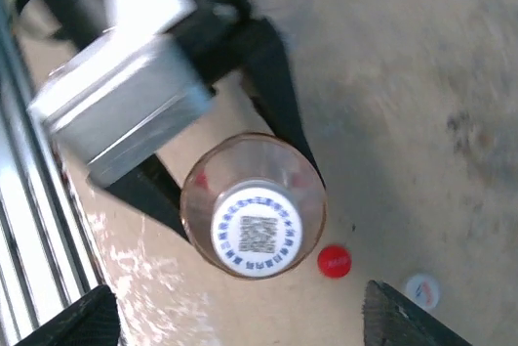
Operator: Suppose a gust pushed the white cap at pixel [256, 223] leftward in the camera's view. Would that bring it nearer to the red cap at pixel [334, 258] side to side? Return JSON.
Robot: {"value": "no"}
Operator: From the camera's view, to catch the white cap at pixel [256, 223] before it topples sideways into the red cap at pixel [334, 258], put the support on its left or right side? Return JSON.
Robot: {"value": "right"}
